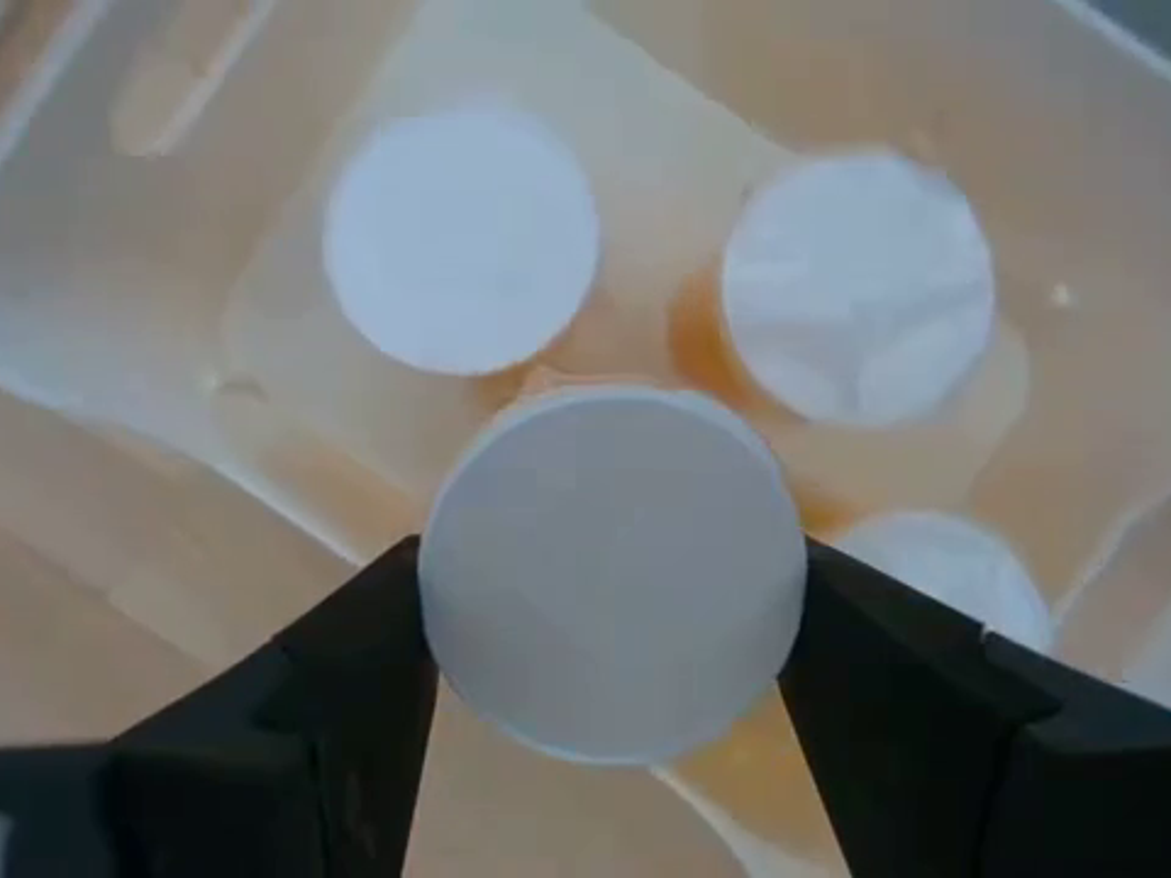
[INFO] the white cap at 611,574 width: 45 mm
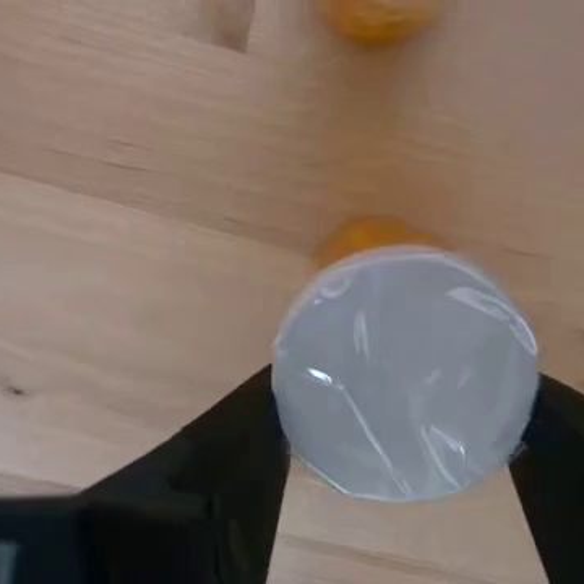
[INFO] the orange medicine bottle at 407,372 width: 45 mm
